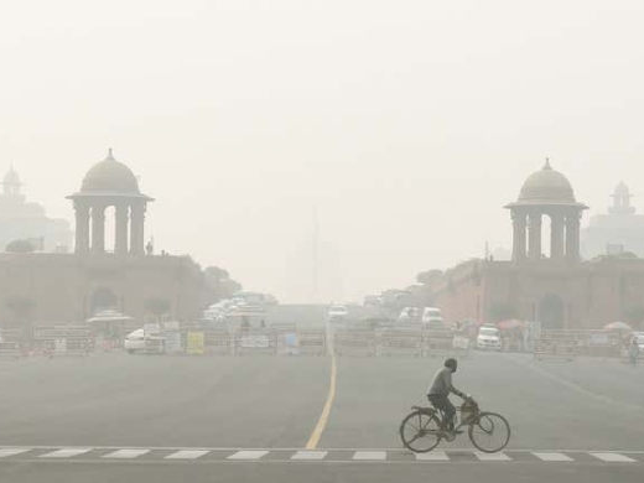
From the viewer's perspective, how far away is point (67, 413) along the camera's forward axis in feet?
128

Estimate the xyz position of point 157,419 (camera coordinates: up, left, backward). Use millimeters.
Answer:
(-4487, 4143, -36812)

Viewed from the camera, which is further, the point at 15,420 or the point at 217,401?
the point at 217,401

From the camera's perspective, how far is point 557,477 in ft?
74.6

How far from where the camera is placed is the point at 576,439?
31594 millimetres

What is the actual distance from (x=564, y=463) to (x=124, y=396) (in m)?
23.9

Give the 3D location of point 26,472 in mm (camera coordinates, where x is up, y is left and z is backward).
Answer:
(-3646, 4662, -23016)

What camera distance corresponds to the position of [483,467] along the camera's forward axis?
24484mm

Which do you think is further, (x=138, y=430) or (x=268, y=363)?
(x=268, y=363)

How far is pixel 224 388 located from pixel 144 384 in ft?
12.7

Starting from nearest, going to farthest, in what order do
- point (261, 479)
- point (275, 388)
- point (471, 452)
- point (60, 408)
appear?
point (261, 479)
point (471, 452)
point (60, 408)
point (275, 388)

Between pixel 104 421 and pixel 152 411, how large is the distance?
3.95 metres

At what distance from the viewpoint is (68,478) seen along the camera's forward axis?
2192 cm

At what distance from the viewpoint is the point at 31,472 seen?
75.5 ft

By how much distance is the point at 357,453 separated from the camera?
27.2 metres

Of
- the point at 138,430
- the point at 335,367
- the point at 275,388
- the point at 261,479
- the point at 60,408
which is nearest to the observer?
the point at 261,479

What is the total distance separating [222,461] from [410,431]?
4.36 meters

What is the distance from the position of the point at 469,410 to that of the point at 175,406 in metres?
16.1

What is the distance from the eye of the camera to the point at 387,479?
22.1m

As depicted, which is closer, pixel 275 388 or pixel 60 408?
pixel 60 408

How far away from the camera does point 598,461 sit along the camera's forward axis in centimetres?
2606

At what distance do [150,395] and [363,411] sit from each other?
9919 mm

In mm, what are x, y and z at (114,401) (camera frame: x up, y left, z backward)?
(-4861, 6286, -44187)
